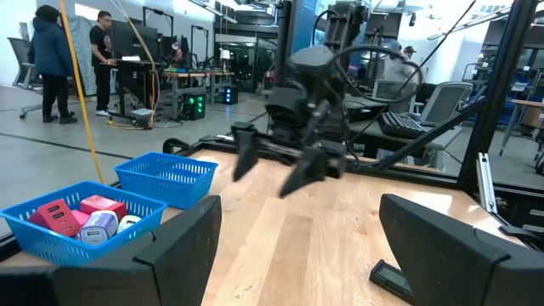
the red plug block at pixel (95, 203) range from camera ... 36.7 cm
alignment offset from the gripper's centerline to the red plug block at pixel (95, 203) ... 25.1 cm to the left / 13.0 cm down
